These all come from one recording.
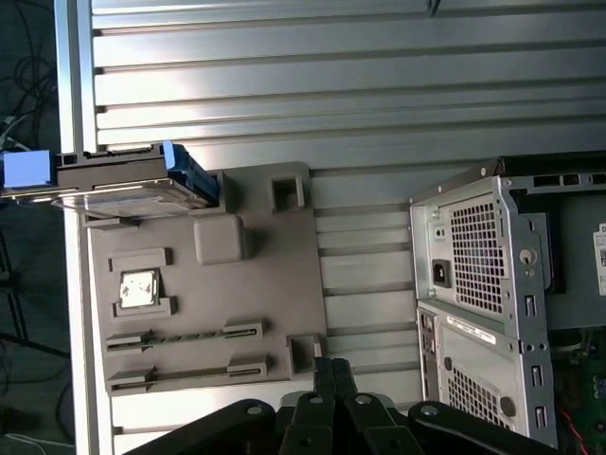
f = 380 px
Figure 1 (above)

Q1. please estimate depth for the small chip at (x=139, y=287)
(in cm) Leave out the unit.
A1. 35

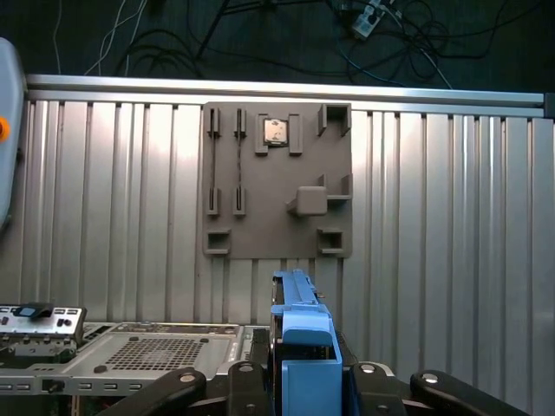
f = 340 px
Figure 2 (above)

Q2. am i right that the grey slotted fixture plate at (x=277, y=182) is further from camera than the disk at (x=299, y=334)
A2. yes

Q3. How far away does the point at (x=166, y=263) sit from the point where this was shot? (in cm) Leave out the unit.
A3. 47

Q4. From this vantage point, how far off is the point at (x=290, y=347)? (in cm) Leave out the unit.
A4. 12

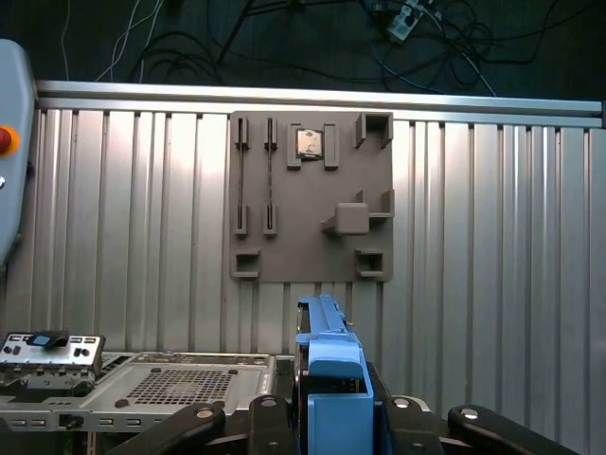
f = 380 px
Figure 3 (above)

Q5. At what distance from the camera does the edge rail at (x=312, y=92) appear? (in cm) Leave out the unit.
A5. 49

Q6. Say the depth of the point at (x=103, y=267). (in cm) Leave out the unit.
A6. 47

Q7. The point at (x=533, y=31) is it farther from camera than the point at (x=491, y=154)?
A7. yes

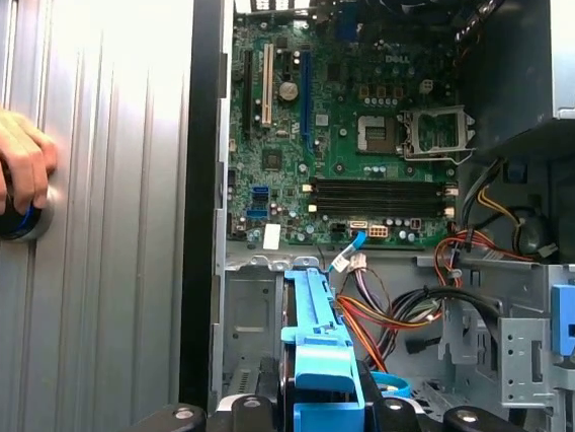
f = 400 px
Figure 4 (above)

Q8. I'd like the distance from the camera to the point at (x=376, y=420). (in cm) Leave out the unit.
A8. 11

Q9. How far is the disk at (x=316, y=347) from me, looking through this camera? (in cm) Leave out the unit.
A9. 13

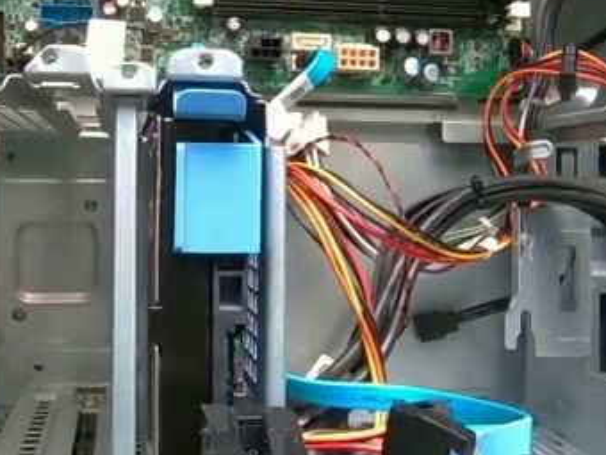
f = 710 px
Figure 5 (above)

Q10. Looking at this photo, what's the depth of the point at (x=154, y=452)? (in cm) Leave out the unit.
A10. 17

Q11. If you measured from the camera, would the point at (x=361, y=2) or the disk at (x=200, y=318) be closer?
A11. disk at (x=200, y=318)

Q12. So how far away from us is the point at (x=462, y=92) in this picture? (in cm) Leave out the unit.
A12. 33

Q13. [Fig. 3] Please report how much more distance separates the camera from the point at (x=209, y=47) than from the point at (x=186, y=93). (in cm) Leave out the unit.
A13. 83

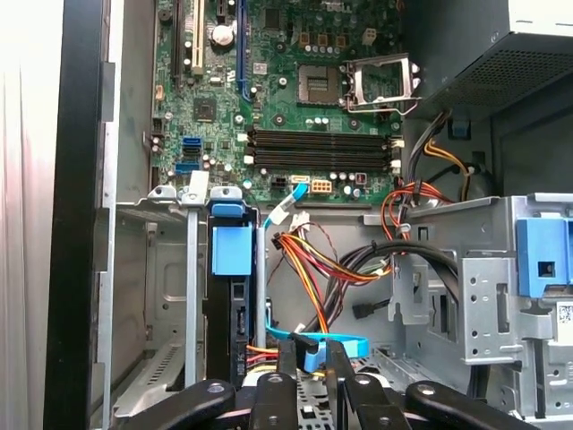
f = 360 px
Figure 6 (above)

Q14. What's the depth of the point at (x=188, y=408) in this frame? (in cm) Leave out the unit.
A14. 9

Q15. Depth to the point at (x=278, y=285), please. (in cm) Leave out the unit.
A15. 35

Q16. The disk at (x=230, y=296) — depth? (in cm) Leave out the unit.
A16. 20

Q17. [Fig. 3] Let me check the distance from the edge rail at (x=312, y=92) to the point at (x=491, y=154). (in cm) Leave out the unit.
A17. 25

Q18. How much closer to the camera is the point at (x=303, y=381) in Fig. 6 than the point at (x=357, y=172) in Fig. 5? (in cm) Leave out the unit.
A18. 5

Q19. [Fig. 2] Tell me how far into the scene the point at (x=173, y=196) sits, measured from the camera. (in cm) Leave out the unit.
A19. 48

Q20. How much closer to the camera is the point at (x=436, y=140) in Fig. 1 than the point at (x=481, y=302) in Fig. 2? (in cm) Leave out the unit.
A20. 11

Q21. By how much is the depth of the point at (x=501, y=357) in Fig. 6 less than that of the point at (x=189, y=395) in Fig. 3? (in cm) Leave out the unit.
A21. 14

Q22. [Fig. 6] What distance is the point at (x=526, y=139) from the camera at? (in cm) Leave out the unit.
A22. 34

